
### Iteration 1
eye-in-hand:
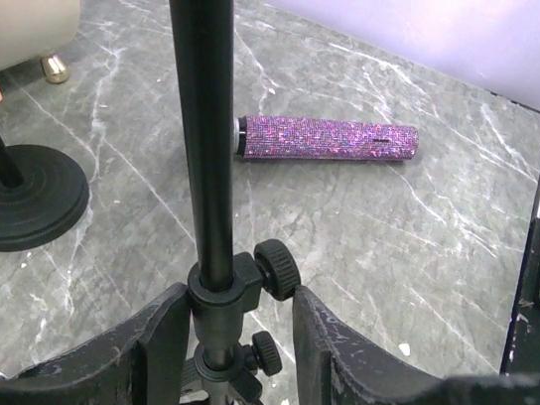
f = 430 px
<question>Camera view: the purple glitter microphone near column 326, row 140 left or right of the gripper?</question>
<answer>right</answer>

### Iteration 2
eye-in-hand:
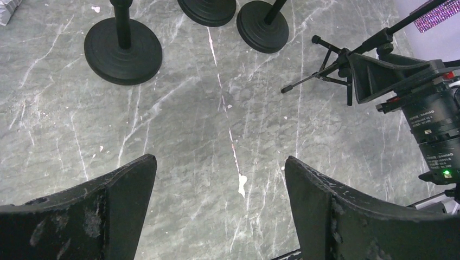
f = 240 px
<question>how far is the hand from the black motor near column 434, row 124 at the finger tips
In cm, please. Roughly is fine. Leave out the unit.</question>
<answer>30</answer>
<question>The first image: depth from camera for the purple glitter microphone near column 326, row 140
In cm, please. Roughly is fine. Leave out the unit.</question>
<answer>42</answer>
